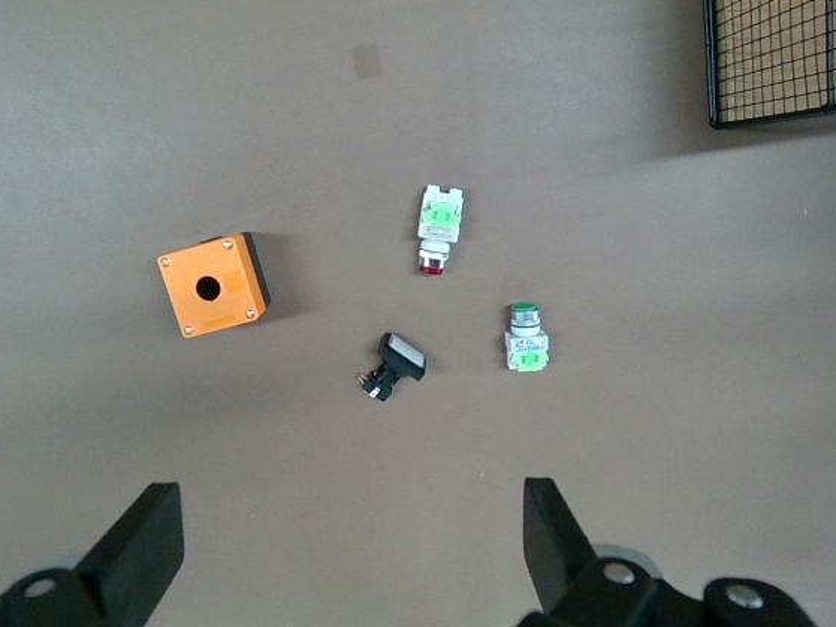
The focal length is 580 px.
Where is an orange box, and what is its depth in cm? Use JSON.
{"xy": [214, 279], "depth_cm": 50.8}
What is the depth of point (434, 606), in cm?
64.1
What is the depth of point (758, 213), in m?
0.57
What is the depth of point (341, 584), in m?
0.63
